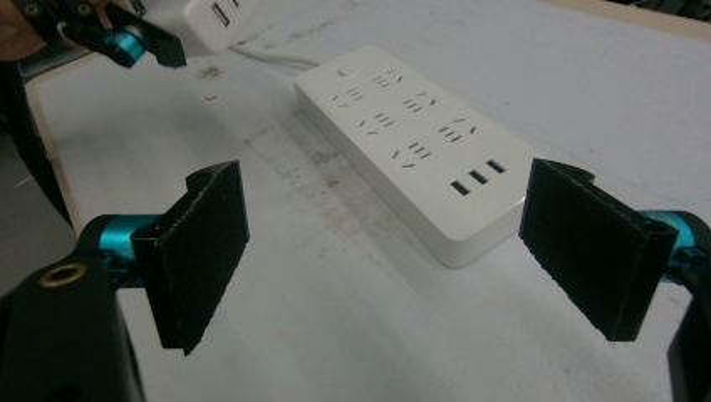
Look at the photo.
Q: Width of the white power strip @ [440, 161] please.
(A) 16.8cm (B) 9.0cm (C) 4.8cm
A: B
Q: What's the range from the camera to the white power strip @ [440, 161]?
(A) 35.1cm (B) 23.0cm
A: B
